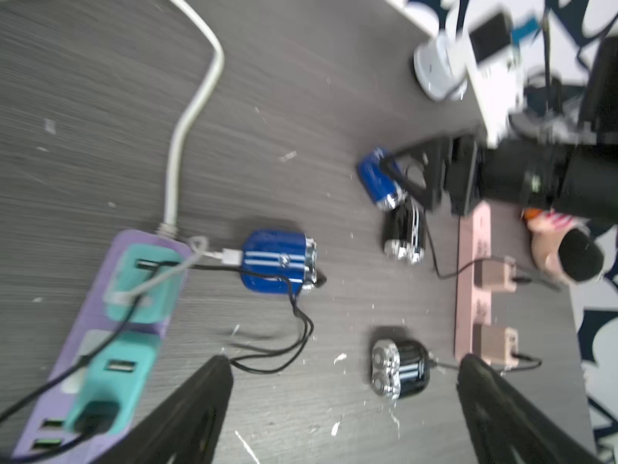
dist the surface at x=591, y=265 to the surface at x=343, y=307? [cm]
around 45.8 cm

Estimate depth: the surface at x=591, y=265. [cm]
around 39.2 cm

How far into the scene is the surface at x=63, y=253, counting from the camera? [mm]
around 210 mm

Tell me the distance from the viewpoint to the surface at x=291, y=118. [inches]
around 12.2 in

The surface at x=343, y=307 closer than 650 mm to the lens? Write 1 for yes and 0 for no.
1

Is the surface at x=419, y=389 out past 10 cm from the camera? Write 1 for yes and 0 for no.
1

